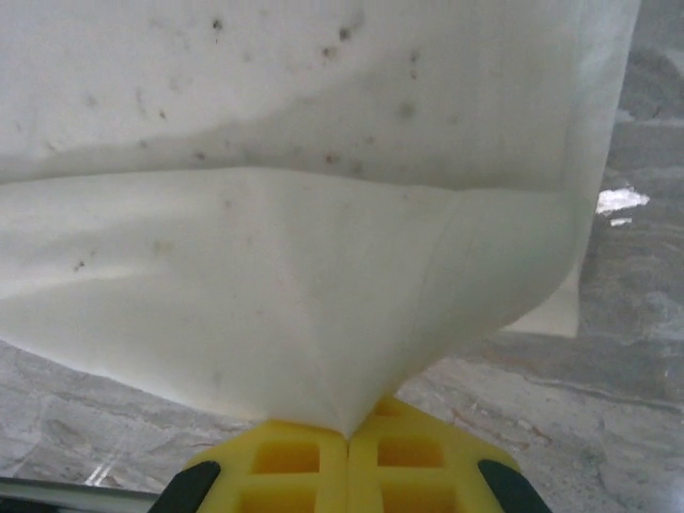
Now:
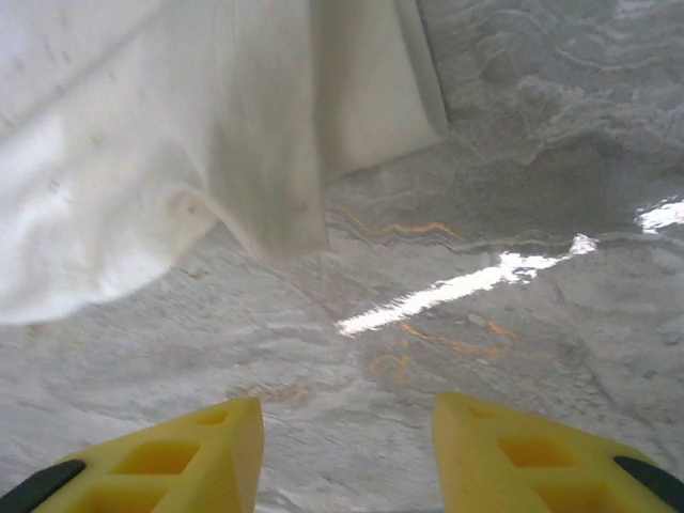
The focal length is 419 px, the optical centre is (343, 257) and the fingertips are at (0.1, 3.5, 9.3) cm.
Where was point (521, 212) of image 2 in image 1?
[600, 371]
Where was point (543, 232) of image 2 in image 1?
[610, 387]
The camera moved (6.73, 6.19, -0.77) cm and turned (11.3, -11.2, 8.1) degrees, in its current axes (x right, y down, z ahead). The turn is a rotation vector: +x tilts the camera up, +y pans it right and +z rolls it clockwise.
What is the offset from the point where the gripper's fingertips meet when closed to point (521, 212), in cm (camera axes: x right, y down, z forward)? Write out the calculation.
In image 1: (600, 371)
Lens distortion: small
Without the rotation = (600, 371) rotated by (-11.3, 11.2, -8.1) degrees = (782, 440)
Disparity in x = 782 - 521 = 261 px
Pixels from centre = 782 - 343 = 439 px
Depth = (focal length * move right - pixels from centre * move ahead) / disparity = (419 * 6.73 - 439 * (-0.77)) / 261 = (2819.87 - (-338.03)) / 261 = 3157.9 / 261 = 12.1 cm
Right of the camera = (x - centre x) * depth / focal length = (521 - 343) * 12.1 / 419 = 5.1 cm
Down from the camera = (y - centre y) * depth / focal length = (212 - 257) * 12.1 / 419 = -1.3 cm
From the fingertips = (right, down, depth) - fingertips = (5.1, -1.3, 12.1) - (0.1, 3.5, 9.3) = (5.0, -4.8, 2.8) cm
If I closed now, would that point be between the fingertips? no
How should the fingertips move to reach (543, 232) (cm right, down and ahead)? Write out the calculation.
In image 1: (610, 387)
Lens distortion: small
Without the rotation = (610, 387) rotated by (-11.3, 11.2, -8.1) degrees = (804, 461)
Disparity in x = 804 - 543 = 261 px
Pixels from centre = 804 - 343 = 461 px
Depth = (focal length * move right - pixels from centre * move ahead) / disparity = (419 * 6.73 - 461 * (-0.77)) / 261 = (2819.87 - (-354.97)) / 261 = 3174.84 / 261 = 12.2 cm
Right of the camera = (x - centre x) * depth / focal length = (543 - 343) * 12.2 / 419 = 5.8 cm
Down from the camera = (y - centre y) * depth / focal length = (232 - 257) * 12.2 / 419 = -0.7 cm
From the fingertips = (right, down, depth) - fingertips = (5.8, -0.7, 12.2) - (0.1, 3.5, 9.3) = (5.7, -4.2, 2.9) cm
If I closed now, would that point be between the fingertips? no
